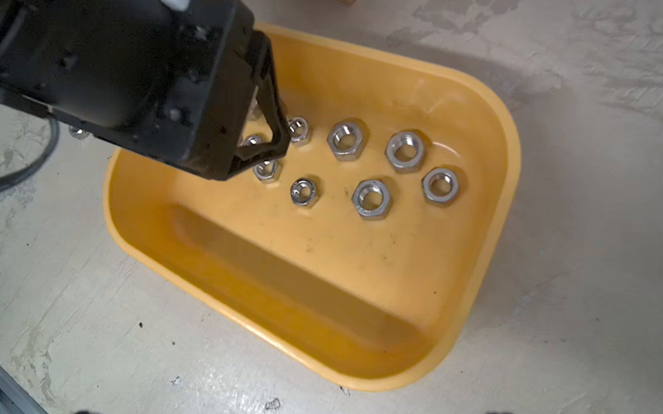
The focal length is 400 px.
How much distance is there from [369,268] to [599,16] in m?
0.210

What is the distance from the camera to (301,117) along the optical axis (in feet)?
1.026

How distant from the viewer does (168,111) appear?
0.496 feet

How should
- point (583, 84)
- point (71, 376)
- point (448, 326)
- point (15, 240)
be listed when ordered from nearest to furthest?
1. point (448, 326)
2. point (583, 84)
3. point (71, 376)
4. point (15, 240)

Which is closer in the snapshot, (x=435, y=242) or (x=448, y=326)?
(x=448, y=326)

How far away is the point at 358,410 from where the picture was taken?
0.849 feet

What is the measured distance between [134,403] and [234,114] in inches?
10.01

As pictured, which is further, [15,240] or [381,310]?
[15,240]

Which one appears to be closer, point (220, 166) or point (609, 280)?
point (220, 166)

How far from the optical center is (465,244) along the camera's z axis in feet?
0.854

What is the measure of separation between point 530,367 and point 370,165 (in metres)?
0.151

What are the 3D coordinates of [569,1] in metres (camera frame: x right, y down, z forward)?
(0.155, -0.126, 0.283)

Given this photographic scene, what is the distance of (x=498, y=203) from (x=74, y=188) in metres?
0.369

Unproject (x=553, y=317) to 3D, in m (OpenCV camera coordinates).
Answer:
(0.126, 0.059, 0.244)

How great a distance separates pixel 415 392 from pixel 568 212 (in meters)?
0.136

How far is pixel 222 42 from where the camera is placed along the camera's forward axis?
14.9 centimetres

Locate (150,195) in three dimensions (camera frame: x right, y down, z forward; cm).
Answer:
(-14.2, -0.8, 30.1)

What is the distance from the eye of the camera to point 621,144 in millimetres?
256

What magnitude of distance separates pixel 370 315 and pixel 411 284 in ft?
0.108

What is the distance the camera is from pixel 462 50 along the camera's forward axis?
0.296 metres

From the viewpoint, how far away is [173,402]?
29.2 cm

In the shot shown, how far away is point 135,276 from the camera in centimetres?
32.6

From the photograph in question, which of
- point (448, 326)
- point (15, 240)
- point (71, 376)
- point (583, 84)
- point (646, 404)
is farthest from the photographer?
point (15, 240)
